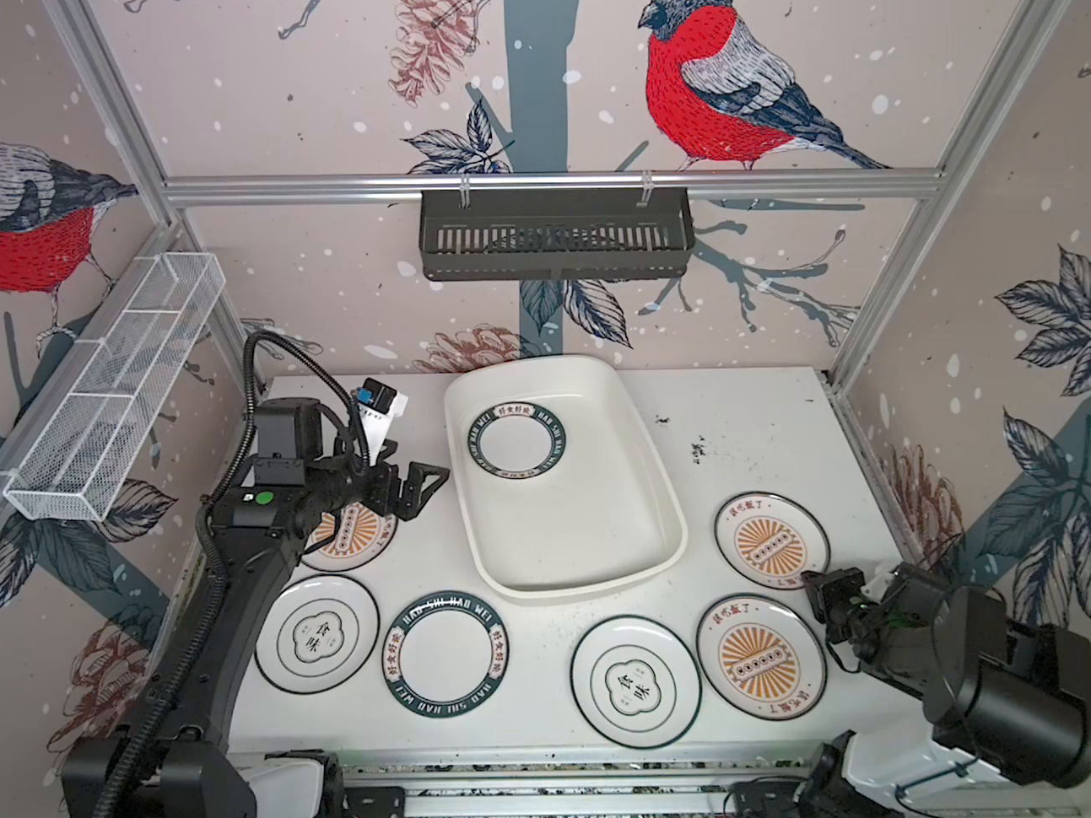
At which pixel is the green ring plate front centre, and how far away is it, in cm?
(445, 654), 88.2 cm
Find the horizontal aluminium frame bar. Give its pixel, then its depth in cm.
(171, 183), 94.2 cm
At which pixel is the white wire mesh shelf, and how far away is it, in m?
(76, 470), 0.709 m
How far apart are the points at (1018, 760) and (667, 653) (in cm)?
45.4
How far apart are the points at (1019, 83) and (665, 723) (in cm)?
97.5
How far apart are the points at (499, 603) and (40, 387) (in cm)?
64.8
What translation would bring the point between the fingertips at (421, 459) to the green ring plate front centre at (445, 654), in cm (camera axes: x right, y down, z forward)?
2.1, 28.5, 9.0
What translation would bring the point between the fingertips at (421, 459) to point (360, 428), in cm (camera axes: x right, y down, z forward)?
-4.5, -3.8, -13.2
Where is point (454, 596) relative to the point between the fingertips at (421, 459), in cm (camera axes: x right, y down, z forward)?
2.9, 21.4, 13.8
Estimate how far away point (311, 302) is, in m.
1.140
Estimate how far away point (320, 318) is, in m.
1.163
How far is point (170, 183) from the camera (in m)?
0.942
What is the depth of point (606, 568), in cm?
95.0
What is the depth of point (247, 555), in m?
0.516
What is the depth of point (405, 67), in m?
0.848
